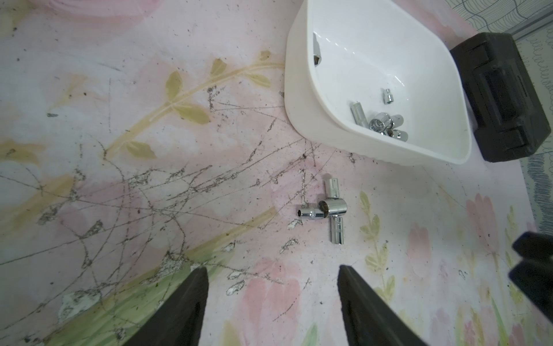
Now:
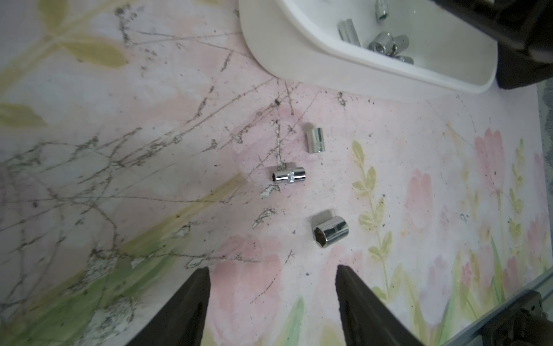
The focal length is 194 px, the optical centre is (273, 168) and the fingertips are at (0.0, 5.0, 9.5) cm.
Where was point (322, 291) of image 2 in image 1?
[333, 322]
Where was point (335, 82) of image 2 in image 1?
[347, 146]
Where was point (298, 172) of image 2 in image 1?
[318, 211]
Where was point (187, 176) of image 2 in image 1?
[237, 204]
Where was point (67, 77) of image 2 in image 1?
[173, 128]
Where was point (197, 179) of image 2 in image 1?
[243, 207]
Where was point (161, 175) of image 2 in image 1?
[220, 201]
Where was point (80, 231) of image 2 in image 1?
[162, 236]
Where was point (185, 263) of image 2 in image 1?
[227, 274]
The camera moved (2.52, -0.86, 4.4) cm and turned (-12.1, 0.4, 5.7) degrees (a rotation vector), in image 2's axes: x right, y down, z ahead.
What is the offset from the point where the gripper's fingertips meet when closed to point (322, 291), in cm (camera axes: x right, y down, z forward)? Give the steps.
Match in image 1: (333, 322)
Lens distortion: small
Corrected for the turn = (333, 322) rotated by (12.1, -0.4, -5.7) degrees = (335, 258)
Shift in y = 258 - 291 = -33 px
Pixels from centre = 258 - 168 = 90 px
Depth = (focal length * move down - pixels from centre * move ahead) / shift = (194 * (-0.86) - 90 * 4.4) / (-33) = (-166.84 - 396) / (-33) = -562.84 / (-33) = 17.1 cm
Right of the camera: about 4.3 cm
Down from the camera: about 10.1 cm
Offset = (right, down, depth) - fingertips = (4.3, 10.1, 17.1) - (0.0, 5.0, 9.5) = (4.3, 5.1, 7.6) cm
Between the fingers? no
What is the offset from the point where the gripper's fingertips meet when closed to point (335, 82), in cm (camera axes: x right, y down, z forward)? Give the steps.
Match in image 1: (347, 146)
Lens distortion: small, but non-square pixels can throw off triangulation
Depth by eye: about 15.3 cm
Right of the camera: about 4.9 cm
Down from the camera: about -6.3 cm
Offset = (right, down, depth) - fingertips = (4.9, -6.3, 15.3) - (0.0, 5.0, 9.5) = (4.9, -11.3, 5.8) cm
Between the fingers? no
